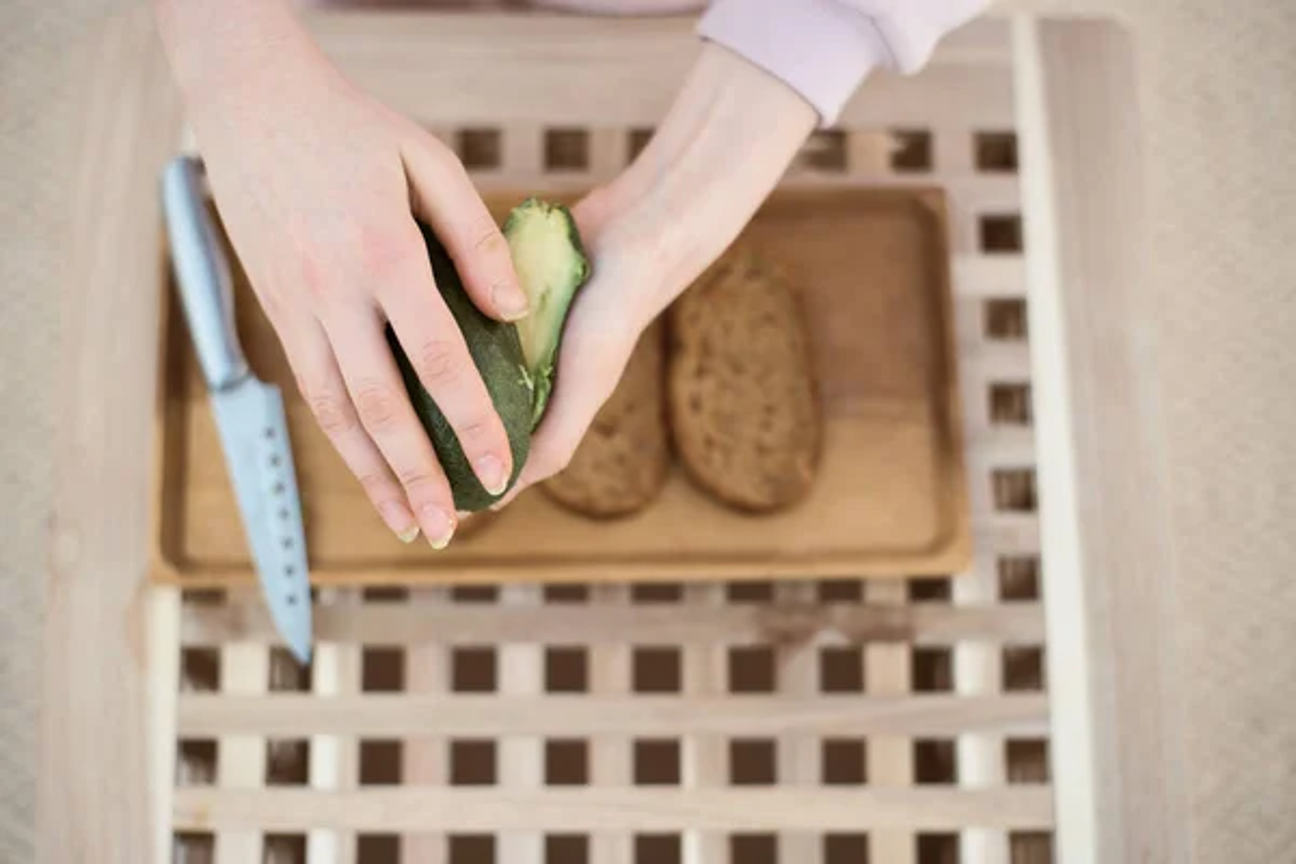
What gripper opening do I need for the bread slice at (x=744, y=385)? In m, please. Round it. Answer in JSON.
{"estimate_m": 0.07}
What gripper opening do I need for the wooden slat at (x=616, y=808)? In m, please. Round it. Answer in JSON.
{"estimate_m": 0.02}
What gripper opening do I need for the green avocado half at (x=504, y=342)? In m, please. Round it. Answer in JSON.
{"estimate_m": 0.07}
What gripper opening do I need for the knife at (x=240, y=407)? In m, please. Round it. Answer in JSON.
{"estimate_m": 0.03}
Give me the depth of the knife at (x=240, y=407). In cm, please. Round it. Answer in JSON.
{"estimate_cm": 73}
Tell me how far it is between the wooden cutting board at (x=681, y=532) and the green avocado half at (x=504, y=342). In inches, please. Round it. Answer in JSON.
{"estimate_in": 6}
